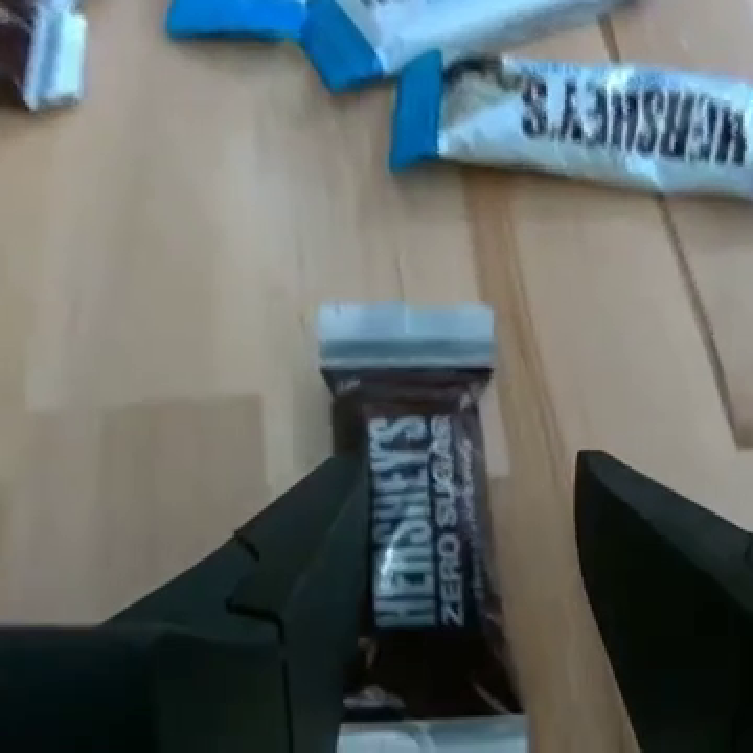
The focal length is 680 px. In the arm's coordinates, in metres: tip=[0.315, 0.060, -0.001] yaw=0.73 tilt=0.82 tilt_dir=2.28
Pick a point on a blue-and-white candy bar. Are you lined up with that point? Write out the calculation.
Blue-and-white candy bar: pixel (599, 124)
Going straight down, the gripper lands at: (487, 495)
Error right in the picture ≈ 0.025 m
Error up in the picture ≈ 0.078 m
Picture right, in the arm's axes = (cos(yaw), sin(yaw)) = (cos(0.73), sin(0.73)) = (0.745, 0.667)
Picture up, in the arm's axes = (-sin(yaw), cos(yaw)) = (-0.667, 0.745)
Move = error right × picture right + error up × picture up = 0.025 × (0.745, 0.667) + 0.078 × (-0.667, 0.745) = (-0.033, 0.075) m
Target = tip + move = (0.315, 0.060) + (-0.033, 0.075) = (0.282, 0.135) m
Distance to move = √((-0.033)² + 0.075²) = 0.082 m
Lined up (within 0.02 m)? 0.082 ≥ 0.02, so no
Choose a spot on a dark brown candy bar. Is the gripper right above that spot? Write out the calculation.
Dark brown candy bar: pixel (419, 549)
Going straight down, the gripper lands at: (487, 495)
Error right in the picture ≈ -0.011 m
Error up in the picture ≈ -0.009 m
Picture right, in the arm's axes = (cos(yaw), sin(yaw)) = (cos(0.73), sin(0.73)) = (0.745, 0.667)
Picture up, in the arm's axes = (-sin(yaw), cos(yaw)) = (-0.667, 0.745)
Move = error right × picture right + error up × picture up = -0.011 × (0.745, 0.667) + (-0.009) × (-0.667, 0.745) = (-0.002, -0.014) m
Target = tip + move = (0.315, 0.060) + (-0.002, -0.014) = (0.313, 0.046) m
Distance to move = √((-0.002)² + (-0.014)²) = 0.014 m
Lined up (within 0.02 m)? 0.014 < 0.02, so yes
